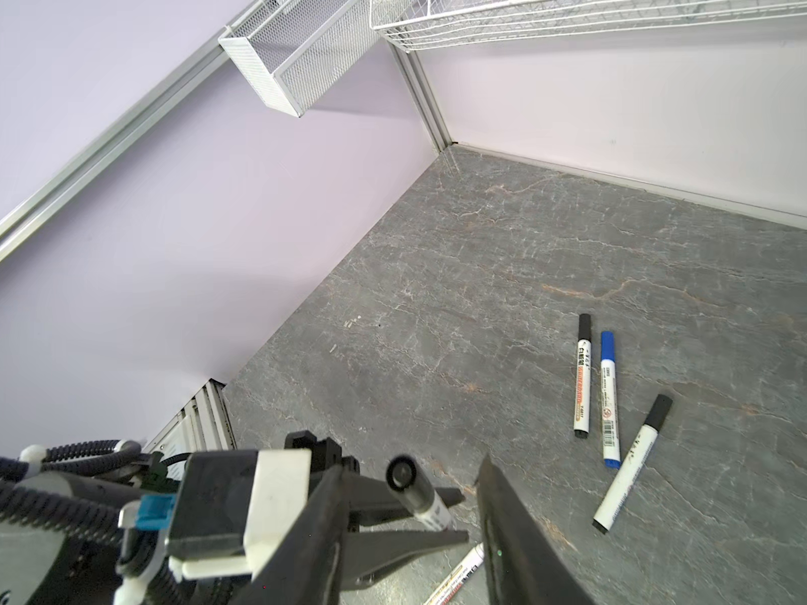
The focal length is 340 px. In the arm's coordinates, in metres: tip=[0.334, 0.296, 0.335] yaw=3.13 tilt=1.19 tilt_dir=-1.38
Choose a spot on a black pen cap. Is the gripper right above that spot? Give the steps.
Black pen cap: at (664, 402)
Spot straight below the gripper: (562, 553)
Gap right in the picture: about 0.128 m
Gap up in the picture: about 0.111 m
Picture right, in the arm's axes = (cos(yaw), sin(yaw)) = (cos(3.13), sin(3.13)) = (-1.000, 0.012)
Picture up, in the arm's axes = (-sin(yaw), cos(yaw)) = (-0.012, -1.000)
Move = gap right * picture right + gap up * picture up = 0.128 * (-1.000, 0.012) + 0.111 * (-0.012, -1.000) = (-0.129, -0.109) m
New position = tip + move = (0.334, 0.296) + (-0.129, -0.109) = (0.205, 0.187) m
Length of the move = sqrt((-0.129)^2 + (-0.109)^2) = 0.169 m
Lined up (within 0.02 m)? 0.169 >= 0.02, so no
